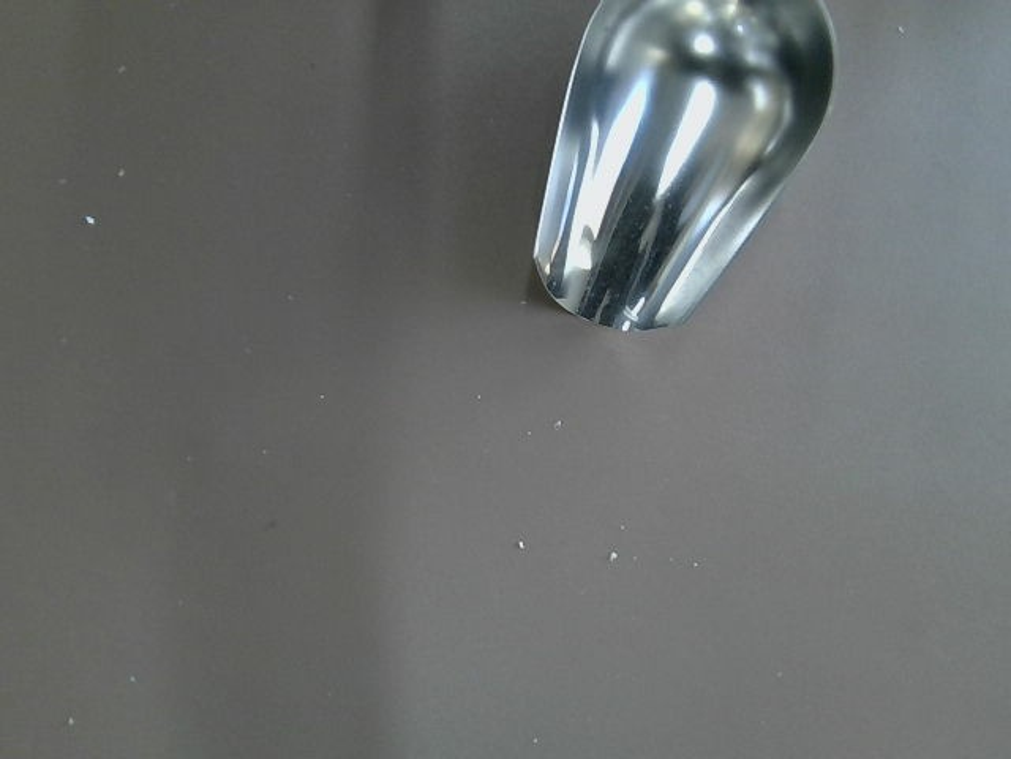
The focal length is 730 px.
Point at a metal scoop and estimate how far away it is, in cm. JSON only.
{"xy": [680, 158], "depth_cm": 29.2}
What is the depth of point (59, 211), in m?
0.302
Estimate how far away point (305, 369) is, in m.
0.310
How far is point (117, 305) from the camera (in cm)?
30.5
